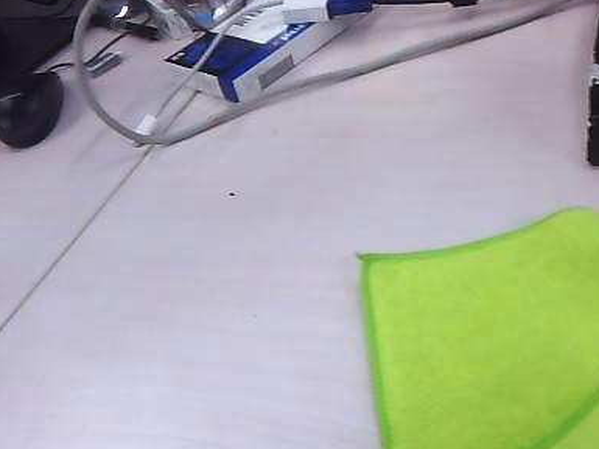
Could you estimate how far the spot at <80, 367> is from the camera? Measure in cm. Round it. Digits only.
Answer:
39
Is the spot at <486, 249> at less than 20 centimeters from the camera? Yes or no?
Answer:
No.
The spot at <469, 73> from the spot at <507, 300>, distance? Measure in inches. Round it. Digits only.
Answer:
9
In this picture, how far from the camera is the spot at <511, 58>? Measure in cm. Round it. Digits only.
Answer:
52
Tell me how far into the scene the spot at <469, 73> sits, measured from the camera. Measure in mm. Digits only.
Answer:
524
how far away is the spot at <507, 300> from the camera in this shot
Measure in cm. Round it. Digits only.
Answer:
34
